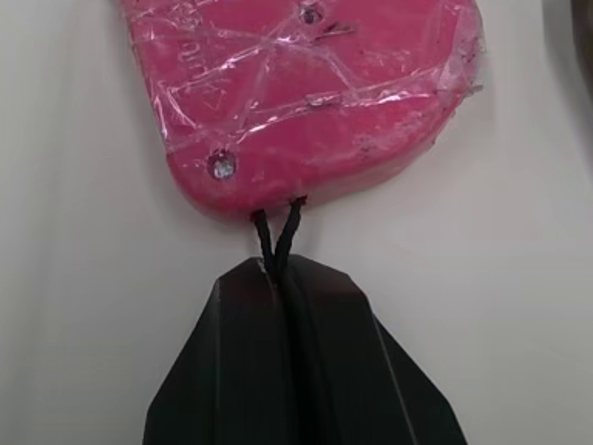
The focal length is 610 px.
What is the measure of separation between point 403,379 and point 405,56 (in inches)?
2.25

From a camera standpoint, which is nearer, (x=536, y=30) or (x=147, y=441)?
(x=147, y=441)

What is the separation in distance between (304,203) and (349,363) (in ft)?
0.137

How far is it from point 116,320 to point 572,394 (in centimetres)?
7.6

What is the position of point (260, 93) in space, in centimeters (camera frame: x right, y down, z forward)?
(-0.6, -2.1, 9.9)

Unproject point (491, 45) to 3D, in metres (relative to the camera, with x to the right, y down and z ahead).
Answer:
(0.038, -0.034, 0.122)

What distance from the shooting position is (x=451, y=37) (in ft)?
0.343

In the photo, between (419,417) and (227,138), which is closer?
(419,417)

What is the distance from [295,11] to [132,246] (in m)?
0.050

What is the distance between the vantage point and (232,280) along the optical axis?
0.088m

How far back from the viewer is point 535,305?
10.6 centimetres

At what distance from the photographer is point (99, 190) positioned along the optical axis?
0.358 ft

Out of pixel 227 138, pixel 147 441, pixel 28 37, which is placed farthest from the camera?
pixel 28 37

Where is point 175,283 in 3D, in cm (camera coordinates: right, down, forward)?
(-2.1, 1.1, 10.4)

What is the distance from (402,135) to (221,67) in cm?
3.2

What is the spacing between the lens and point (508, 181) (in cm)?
11.3

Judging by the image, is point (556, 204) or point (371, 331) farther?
point (556, 204)

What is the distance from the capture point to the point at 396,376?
0.068m

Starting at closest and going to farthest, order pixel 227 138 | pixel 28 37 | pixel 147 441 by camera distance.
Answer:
pixel 147 441, pixel 227 138, pixel 28 37

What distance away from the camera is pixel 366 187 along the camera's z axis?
0.360ft

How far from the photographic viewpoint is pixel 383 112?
100mm

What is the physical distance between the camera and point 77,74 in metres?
0.116
